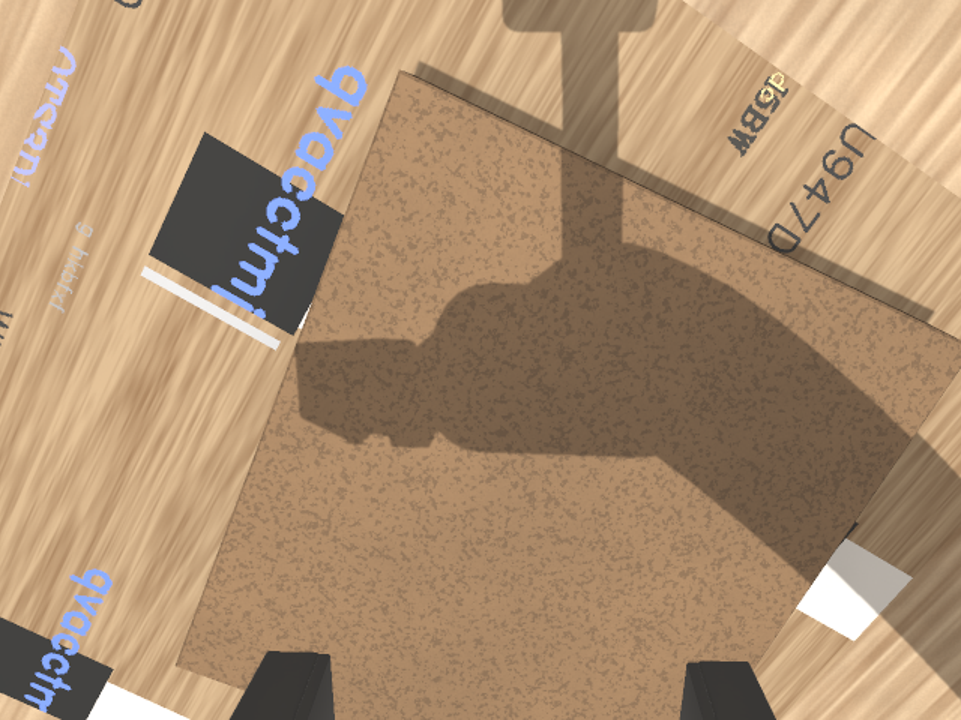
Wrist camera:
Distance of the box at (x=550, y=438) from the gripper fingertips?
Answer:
about 9.3 centimeters
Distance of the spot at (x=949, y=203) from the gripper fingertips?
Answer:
about 18.8 centimeters
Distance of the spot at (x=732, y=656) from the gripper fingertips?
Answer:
about 13.5 centimeters
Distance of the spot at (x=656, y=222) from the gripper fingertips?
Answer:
about 12.0 centimeters
